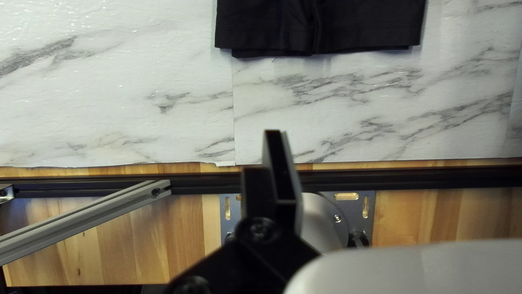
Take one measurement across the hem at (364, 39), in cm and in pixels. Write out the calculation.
True size ~ 10.3 cm
Opposite edges: (318, 41), (420, 37)
Apparent size = sqrt((420 - 318)**2 + (41 - 37)**2) = 102 px
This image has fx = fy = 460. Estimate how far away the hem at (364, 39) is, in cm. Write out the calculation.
Depth = focal length * true size / apparent size = 460 * 10.3 / 102 = 46.5 cm
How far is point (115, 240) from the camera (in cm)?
58.8
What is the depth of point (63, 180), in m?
0.553
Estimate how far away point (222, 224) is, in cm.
57.2
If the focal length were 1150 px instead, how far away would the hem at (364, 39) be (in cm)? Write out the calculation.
Depth = focal length * true size / apparent size = 1150 * 10.3 / 102 = 116.1 cm
